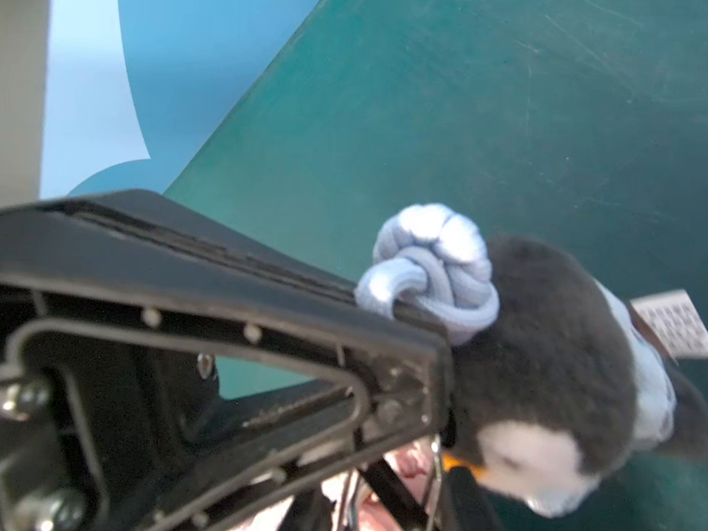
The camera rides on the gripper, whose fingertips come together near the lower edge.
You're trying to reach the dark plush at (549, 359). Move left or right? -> From what I can see, right.
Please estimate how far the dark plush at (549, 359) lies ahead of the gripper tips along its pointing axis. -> 1.3 cm more.
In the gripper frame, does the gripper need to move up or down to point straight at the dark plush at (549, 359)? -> Go up.
